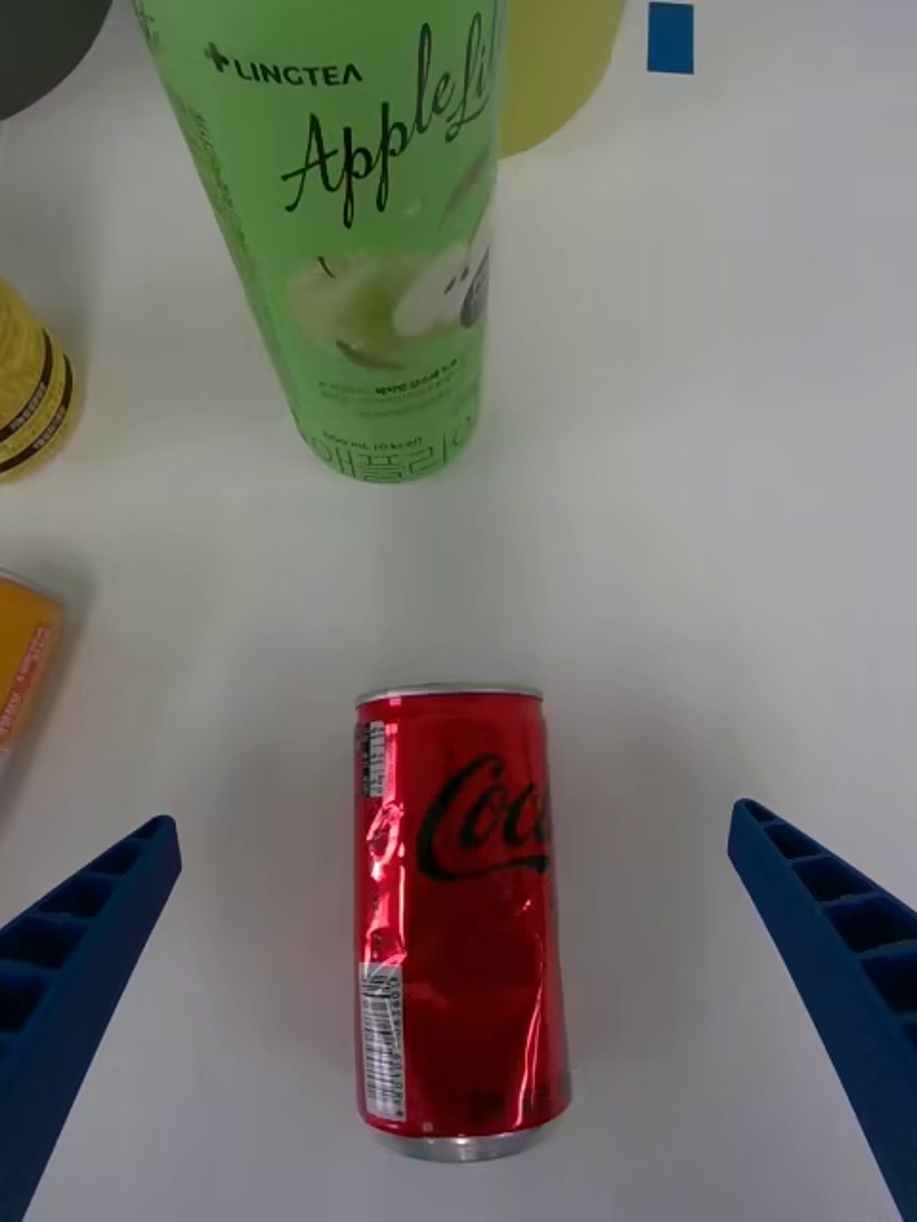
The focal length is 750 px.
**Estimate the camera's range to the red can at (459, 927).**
Depth: 16.9cm.

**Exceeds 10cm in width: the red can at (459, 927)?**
Nope.

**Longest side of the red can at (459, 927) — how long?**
Roughly 10.1cm.

